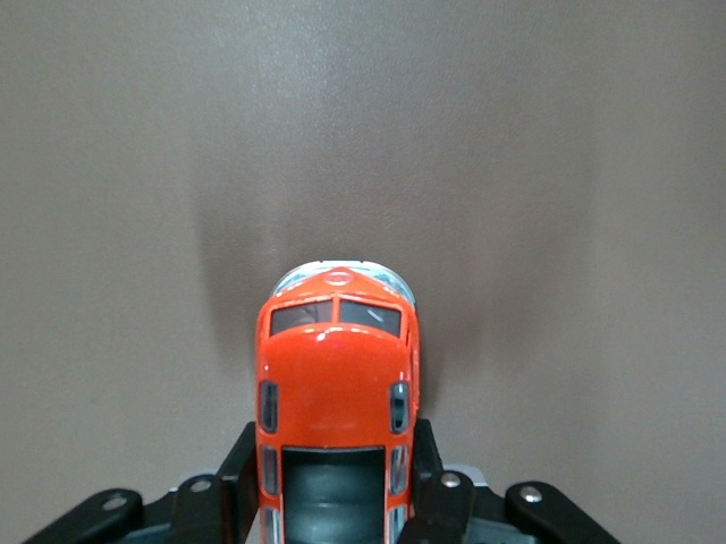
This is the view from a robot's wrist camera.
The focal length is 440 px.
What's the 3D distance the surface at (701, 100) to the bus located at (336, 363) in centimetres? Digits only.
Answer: 15.5
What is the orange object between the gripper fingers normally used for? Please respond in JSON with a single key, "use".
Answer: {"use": "playing with or displaying as a toy vehicle"}
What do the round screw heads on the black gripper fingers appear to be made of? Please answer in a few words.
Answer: Shiny metal
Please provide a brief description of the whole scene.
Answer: A glossy orange toy vehicle with dark windows and a dark opening in its roof is positioned between two black gripper fingers at the bottom of the view. Behind it is a plain greyish surface with soft shadows and a faint bright reflection. No other separate objects are evident.
